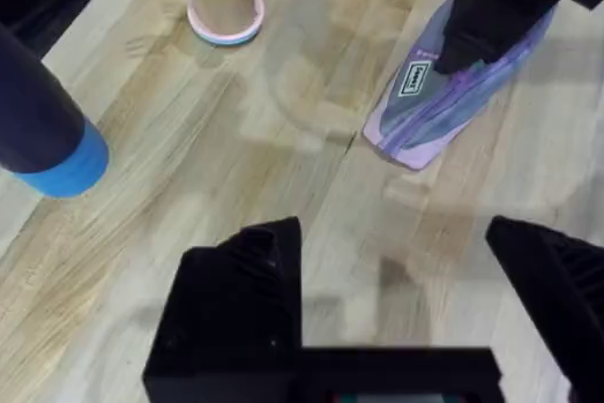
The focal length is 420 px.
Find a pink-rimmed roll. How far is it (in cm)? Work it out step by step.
Pixel: (225, 14)
Endpoints: (187, 16), (263, 16)
Apparent size = 263 - 187 = 76 px
Physical size ~ 7.8 cm
Depth = focal length * physical size / apparent size = 420 * 7.8 / 76 = 43.1 cm
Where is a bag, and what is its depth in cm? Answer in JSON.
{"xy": [449, 90], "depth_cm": 34.0}
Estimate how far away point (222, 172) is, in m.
0.40
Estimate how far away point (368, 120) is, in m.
0.41
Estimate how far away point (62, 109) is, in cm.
32.3
